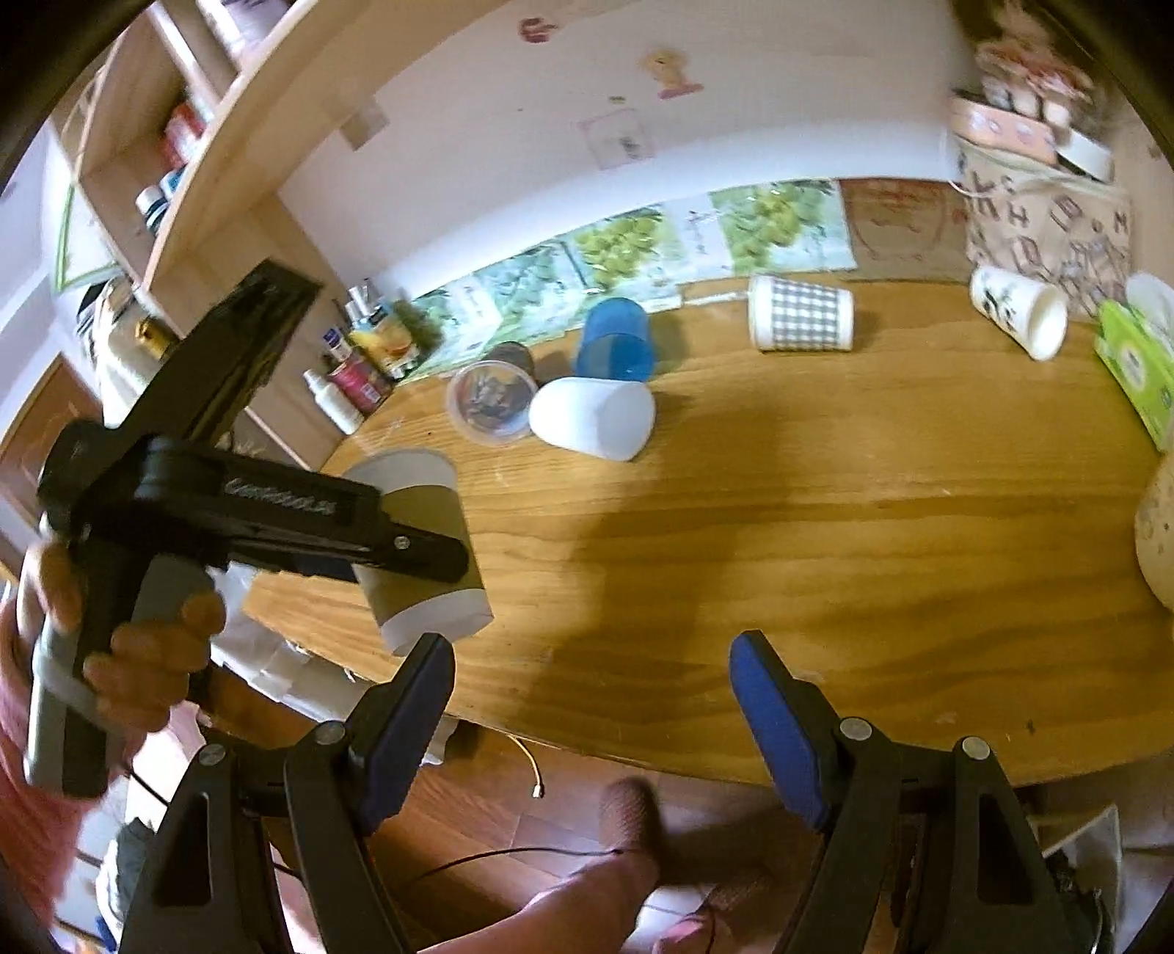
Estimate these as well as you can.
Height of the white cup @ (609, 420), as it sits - 5.8 cm
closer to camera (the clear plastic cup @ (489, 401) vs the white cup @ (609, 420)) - The white cup
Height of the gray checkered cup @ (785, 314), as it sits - 6.1 cm
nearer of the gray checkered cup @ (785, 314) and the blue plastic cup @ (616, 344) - The gray checkered cup
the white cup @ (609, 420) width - 5.8 cm
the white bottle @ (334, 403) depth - 62.8 cm
